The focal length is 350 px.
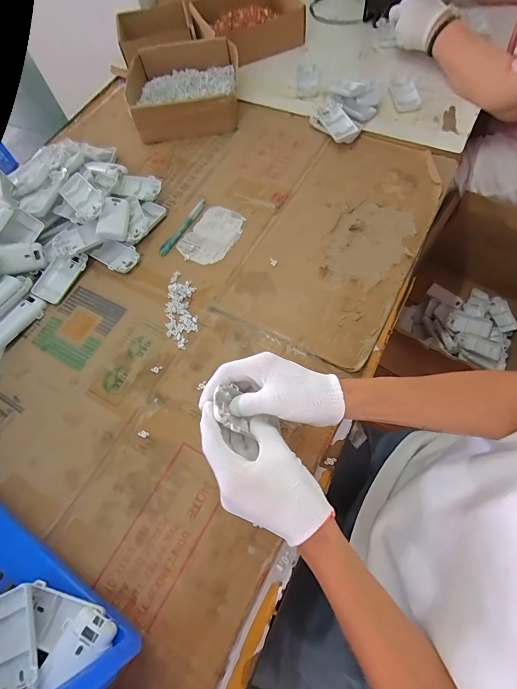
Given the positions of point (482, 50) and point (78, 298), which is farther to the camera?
point (482, 50)

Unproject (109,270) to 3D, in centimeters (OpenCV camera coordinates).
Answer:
(-23.4, -11.6, 55.5)

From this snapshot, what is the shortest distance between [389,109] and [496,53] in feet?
0.587

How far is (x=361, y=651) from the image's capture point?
0.291m

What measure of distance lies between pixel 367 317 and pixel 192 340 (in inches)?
9.80

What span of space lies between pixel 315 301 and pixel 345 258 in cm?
9.0

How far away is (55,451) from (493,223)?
35.09 inches

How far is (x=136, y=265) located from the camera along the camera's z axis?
1.834 ft

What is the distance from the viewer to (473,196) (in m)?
0.724

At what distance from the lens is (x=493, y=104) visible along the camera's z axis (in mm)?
606

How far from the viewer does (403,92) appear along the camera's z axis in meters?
0.656

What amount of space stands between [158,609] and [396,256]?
54.6 cm

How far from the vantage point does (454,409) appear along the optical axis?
36.9 cm

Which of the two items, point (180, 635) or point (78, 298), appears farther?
point (78, 298)

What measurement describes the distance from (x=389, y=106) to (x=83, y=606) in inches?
33.74

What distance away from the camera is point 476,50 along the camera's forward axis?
2.010ft

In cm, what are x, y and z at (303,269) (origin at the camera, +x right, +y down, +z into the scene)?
(6.9, -11.4, 54.0)

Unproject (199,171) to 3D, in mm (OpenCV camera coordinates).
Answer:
(-106, -314, 642)

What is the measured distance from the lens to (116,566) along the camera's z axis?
0.393 metres

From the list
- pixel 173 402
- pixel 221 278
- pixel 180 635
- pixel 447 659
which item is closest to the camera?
pixel 447 659

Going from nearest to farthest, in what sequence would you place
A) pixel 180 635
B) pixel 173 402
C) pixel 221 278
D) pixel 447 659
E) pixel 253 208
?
pixel 447 659
pixel 180 635
pixel 173 402
pixel 221 278
pixel 253 208

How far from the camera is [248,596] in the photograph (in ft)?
1.230
